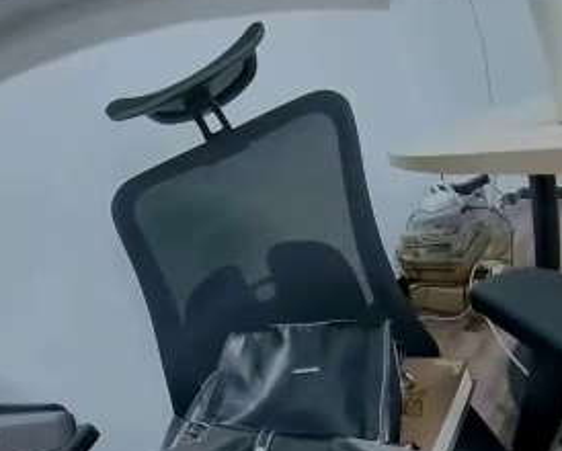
As far as I can tell, point (x=468, y=210) is 1174 mm from the camera.
The distance from point (x=17, y=441) to point (x=107, y=314) is 679 mm.
The segment joining point (x=403, y=21) and point (x=48, y=435) has a length of 1811 mm.
